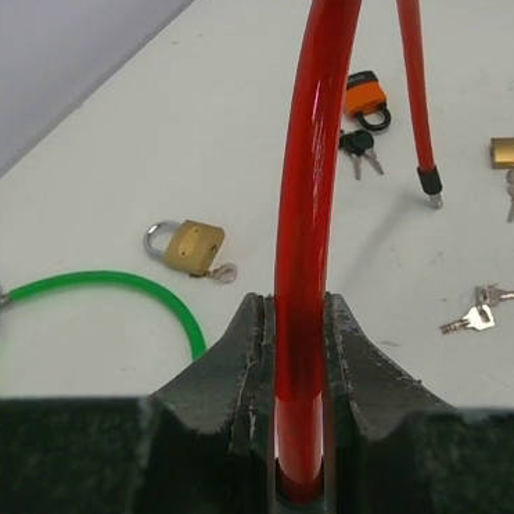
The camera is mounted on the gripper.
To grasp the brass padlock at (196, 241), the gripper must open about 5cm.
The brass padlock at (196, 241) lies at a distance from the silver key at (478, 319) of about 25cm.
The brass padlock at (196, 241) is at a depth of 49cm.
